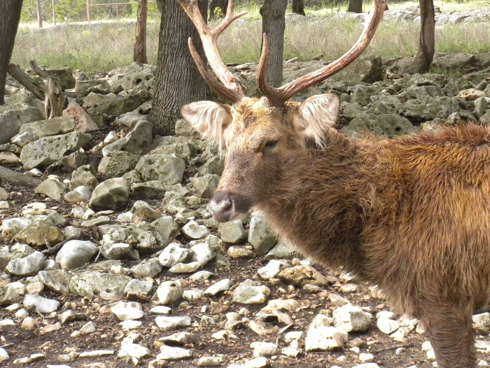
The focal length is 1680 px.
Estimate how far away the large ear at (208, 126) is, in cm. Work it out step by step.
Endpoints: (181, 116), (231, 116)
Physical size ≈ 16.1 cm
Size in pixels = 231 - 181 = 50 px
Distance = focal length · physical size / size in pixels = 1680 · 16.1 / 50 = 541.0 cm
